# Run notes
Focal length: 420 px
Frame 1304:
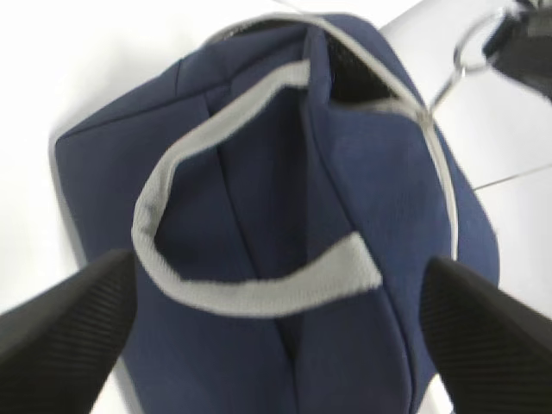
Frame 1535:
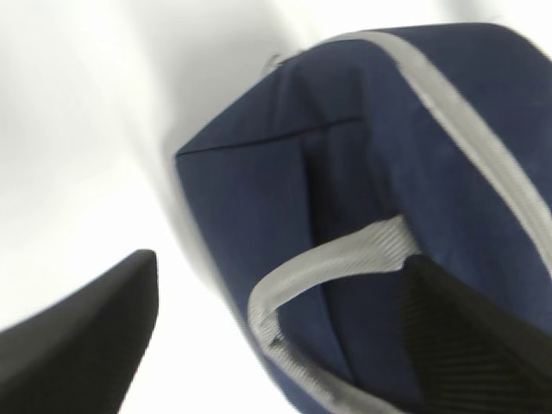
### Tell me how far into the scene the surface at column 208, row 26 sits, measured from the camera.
34.8 centimeters from the camera.

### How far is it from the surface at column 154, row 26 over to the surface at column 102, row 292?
I get 29.0 centimeters.

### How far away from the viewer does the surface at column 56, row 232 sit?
About 30.0 centimeters from the camera.

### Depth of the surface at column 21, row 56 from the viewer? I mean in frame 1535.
29.4 centimeters or so.

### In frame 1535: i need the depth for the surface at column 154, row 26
About 33.1 centimeters from the camera.

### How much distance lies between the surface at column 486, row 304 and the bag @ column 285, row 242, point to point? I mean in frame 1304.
Around 12.7 centimeters.

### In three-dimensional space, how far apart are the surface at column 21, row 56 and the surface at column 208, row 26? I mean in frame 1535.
Around 13.7 centimeters, point to point.

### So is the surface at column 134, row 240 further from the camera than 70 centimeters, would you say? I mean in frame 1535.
no

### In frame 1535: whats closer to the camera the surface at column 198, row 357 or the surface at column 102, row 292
Going with the surface at column 102, row 292.

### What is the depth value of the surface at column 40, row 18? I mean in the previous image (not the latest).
It's roughly 32.6 centimeters from the lens.

